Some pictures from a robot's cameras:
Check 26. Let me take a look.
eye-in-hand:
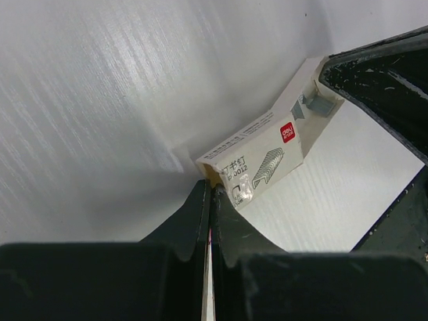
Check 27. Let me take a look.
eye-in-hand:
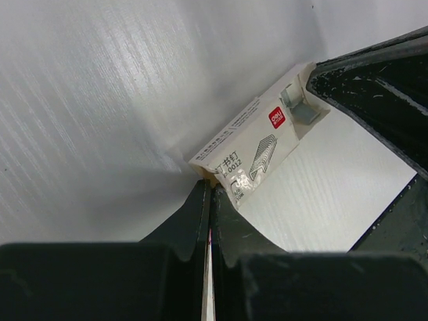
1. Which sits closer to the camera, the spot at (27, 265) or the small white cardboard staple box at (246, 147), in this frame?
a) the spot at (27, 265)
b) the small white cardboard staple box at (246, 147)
a
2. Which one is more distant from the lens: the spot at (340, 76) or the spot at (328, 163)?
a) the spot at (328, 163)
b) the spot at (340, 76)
a
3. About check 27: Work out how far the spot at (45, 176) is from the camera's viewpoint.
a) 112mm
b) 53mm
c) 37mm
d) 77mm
a
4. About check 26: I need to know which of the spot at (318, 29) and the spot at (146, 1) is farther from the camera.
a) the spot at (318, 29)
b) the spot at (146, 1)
a
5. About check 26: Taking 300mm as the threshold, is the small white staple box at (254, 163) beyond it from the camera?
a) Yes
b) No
b
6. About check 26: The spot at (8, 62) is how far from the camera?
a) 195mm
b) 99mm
b
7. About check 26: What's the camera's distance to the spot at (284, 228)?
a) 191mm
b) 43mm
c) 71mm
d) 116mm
a
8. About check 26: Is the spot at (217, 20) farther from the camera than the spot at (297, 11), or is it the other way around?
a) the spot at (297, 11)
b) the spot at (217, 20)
a
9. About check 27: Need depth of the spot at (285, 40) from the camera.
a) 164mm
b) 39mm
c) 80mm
a
